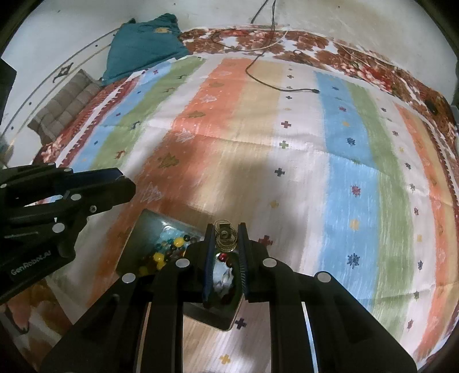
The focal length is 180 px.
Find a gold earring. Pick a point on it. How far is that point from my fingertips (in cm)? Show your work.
Where the fingertips would meet: pixel (230, 236), depth ~ 12.9 cm
Gold earring: pixel (225, 237), depth ~ 11.9 cm
Forward = object depth - fingertip depth = 11.9 - 12.9 = -1.0 cm
Right of the fingertips ~ -0.4 cm
Down from the fingertips ~ -0.2 cm
Distance = sqrt(forward**2 + right**2 + down**2) = sqrt((-1.0)**2 + (-0.4)**2 + (-0.2)**2) = 1.1 cm
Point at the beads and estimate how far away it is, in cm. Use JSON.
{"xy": [163, 252], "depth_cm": 21.7}
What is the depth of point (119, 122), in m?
0.390
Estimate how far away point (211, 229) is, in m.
0.114
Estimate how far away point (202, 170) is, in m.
0.289
